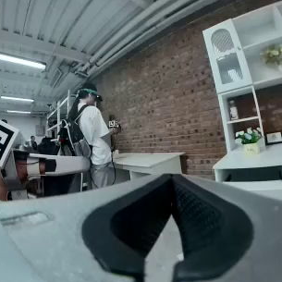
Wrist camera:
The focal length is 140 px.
How far does the point at (275, 147) lie from the point of view of this shot? Tell me briefly. Depth: 759 mm.
Depth of the point at (271, 62) from the viewer? Tell me briefly. Maybe 724 mm.
The point at (219, 131) and the point at (271, 62): distance? Answer in a sentence. It comes to 846 mm.
What distance is the point at (223, 144) from the camera at? Tell me briefly. Depth: 1308 mm.
Need depth of the point at (91, 173) from the camera. Answer in a sentence. The depth is 1299 mm.
